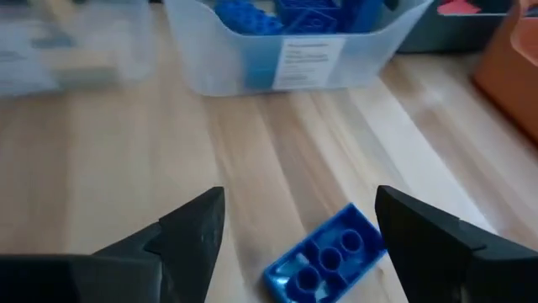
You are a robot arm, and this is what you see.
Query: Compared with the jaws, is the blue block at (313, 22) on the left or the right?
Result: right
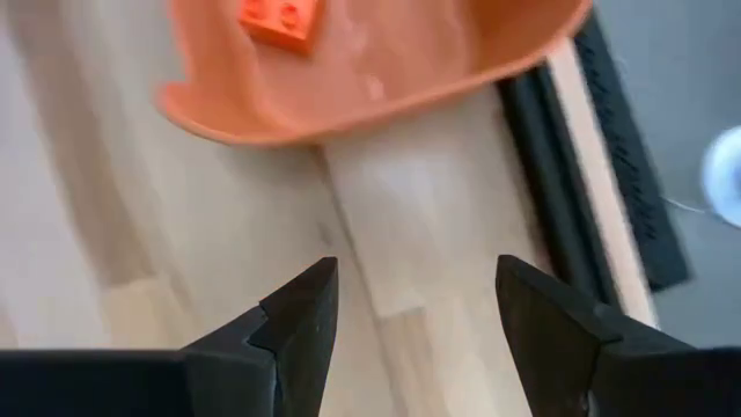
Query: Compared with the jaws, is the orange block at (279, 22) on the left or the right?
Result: left
